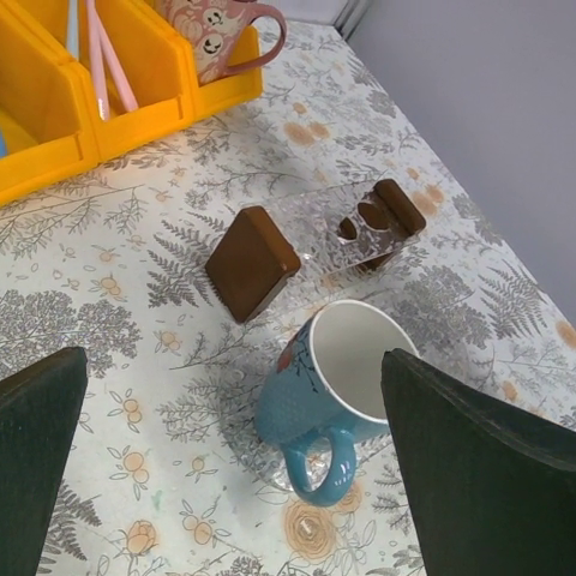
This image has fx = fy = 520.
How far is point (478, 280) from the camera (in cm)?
61.3
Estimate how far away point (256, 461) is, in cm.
36.0
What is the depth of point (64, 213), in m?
0.404
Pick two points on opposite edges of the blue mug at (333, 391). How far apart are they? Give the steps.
Real span ≈ 11.4 cm
Opposite edges: (285, 463), (386, 316)
Apparent span = √((386 − 285)² + (463 − 316)²) = 178 px
